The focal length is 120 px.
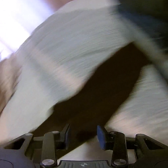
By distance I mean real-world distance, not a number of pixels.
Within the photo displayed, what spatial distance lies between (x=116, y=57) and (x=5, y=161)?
205 mm

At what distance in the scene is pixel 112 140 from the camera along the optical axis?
3.29 inches

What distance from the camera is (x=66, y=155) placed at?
0.153m

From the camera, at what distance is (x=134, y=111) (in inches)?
5.39

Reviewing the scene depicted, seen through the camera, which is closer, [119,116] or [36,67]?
[119,116]

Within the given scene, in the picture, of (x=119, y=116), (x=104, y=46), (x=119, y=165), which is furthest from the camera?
(x=104, y=46)

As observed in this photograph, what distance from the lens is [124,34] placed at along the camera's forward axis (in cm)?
22.3

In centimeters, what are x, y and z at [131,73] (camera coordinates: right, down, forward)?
(7.0, -1.7, 16.9)

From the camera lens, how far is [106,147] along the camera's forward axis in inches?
3.28

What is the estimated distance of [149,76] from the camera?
0.150 metres

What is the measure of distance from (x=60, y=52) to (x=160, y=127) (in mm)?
297

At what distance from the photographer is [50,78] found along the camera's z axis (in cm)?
28.5

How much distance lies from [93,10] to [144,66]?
338mm

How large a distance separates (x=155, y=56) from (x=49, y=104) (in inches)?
8.39

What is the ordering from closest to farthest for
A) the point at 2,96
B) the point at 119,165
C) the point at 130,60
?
1. the point at 119,165
2. the point at 130,60
3. the point at 2,96

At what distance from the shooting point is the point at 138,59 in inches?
6.86

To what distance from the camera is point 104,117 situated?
0.156 metres

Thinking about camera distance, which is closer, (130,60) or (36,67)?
(130,60)

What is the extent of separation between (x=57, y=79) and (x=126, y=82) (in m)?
0.153

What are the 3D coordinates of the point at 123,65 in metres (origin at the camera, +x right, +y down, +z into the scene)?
(0.062, -0.031, 0.185)

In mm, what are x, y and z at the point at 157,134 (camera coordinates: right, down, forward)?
(80, 53, 106)

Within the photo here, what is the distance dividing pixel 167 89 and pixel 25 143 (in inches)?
6.31

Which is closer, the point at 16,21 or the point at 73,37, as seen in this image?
the point at 73,37
